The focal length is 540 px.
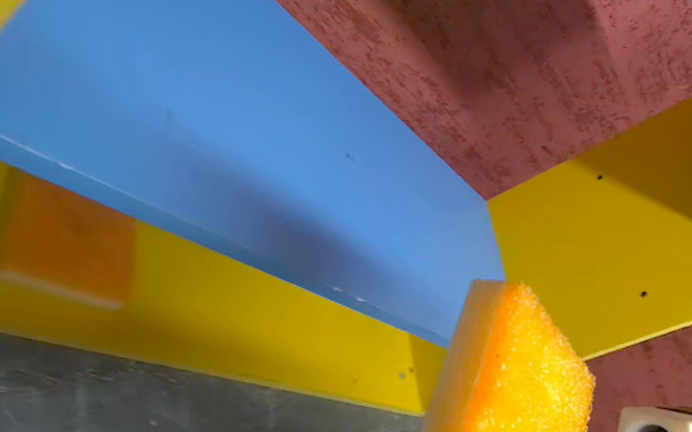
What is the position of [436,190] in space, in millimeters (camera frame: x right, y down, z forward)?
(89, -21, 506)

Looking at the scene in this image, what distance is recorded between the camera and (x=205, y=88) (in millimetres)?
294

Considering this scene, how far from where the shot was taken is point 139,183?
0.771 feet

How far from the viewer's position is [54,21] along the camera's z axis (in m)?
0.24

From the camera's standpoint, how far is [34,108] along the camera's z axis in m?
0.21

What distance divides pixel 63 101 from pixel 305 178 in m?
0.14

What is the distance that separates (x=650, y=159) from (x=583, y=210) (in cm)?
7.9

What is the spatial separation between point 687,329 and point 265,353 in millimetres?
647

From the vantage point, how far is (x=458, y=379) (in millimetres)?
153

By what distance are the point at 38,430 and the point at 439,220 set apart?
1.062ft

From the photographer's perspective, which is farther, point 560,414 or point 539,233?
point 539,233

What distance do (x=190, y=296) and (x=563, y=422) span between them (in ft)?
0.97

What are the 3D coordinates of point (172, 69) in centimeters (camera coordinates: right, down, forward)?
(-8.1, -6.5, 28.0)

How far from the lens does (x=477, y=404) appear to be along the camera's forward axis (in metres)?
0.15

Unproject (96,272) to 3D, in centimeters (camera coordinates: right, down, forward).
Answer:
(-14.2, 3.2, 33.2)

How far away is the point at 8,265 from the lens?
30.2cm

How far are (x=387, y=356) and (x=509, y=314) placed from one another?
42.6 centimetres

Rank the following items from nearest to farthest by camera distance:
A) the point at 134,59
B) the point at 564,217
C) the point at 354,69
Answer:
the point at 134,59 < the point at 564,217 < the point at 354,69

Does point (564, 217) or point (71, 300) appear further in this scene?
point (564, 217)

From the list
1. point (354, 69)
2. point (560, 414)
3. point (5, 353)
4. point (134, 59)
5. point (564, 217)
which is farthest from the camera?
point (354, 69)

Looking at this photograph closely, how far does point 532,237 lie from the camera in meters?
0.57

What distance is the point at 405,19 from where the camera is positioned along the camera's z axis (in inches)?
23.16

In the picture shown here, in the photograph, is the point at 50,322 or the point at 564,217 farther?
the point at 564,217
